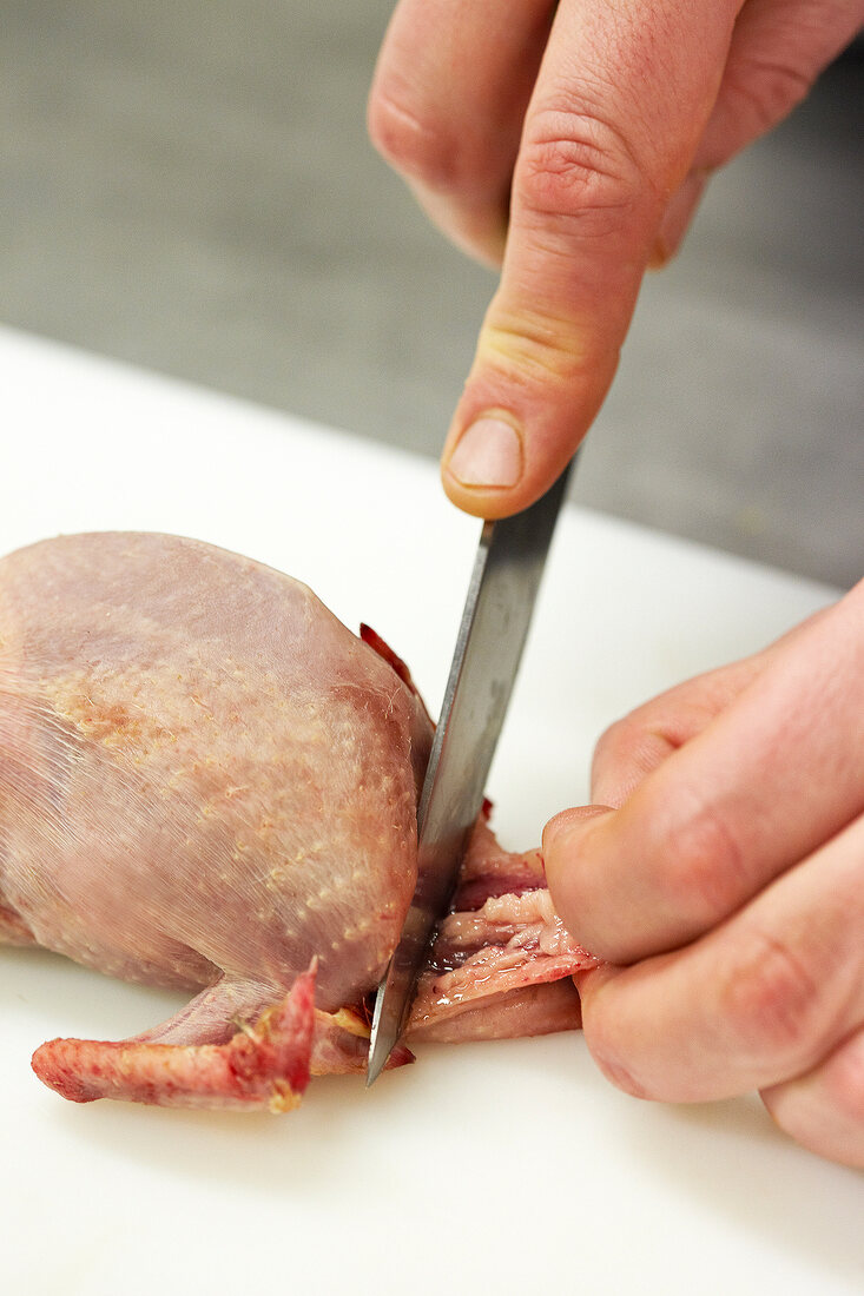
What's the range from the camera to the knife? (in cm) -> 26.8
